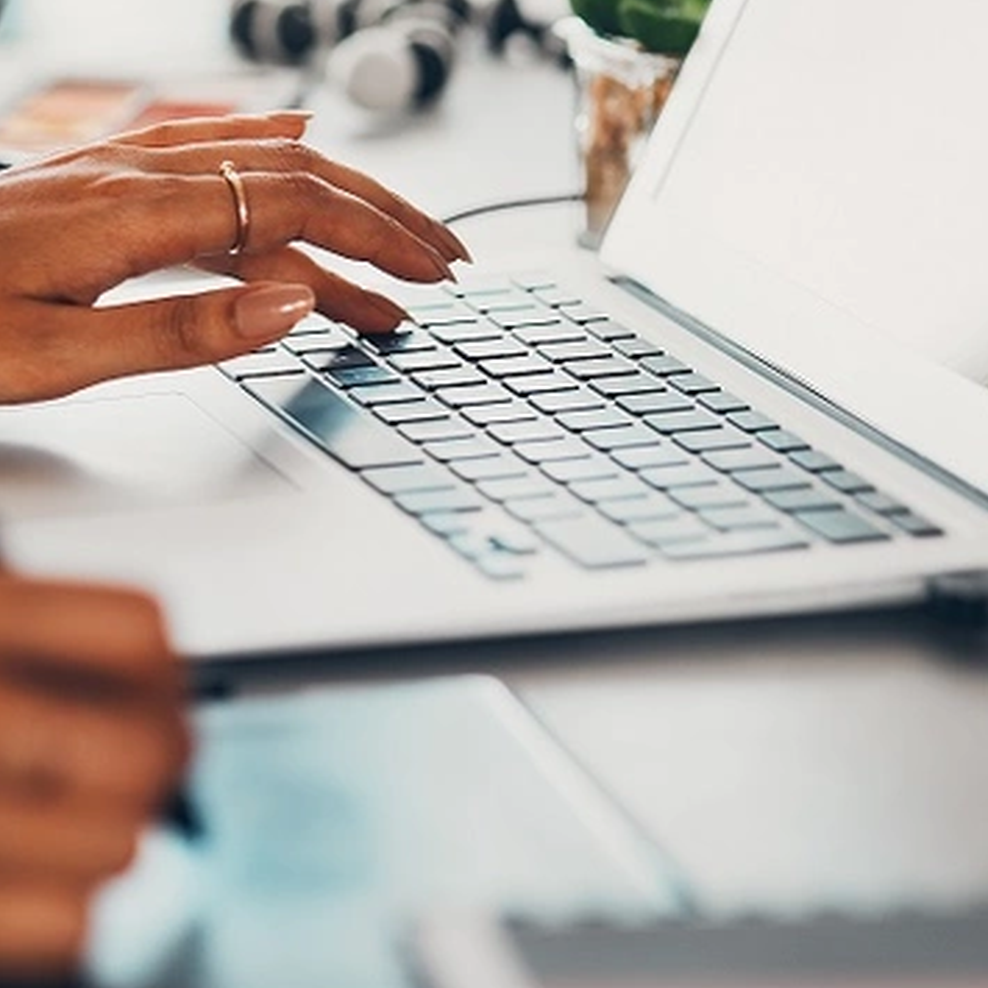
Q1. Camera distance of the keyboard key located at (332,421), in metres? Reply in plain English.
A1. Looking through the camera, the keyboard key located at (332,421) is about 0.817 metres away.

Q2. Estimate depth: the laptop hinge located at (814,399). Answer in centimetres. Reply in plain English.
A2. The distance between the lens and the laptop hinge located at (814,399) is 84.4 centimetres.

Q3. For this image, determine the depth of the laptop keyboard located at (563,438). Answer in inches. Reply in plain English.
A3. Relative to the camera, the laptop keyboard located at (563,438) sits at a depth of 31.5 inches.

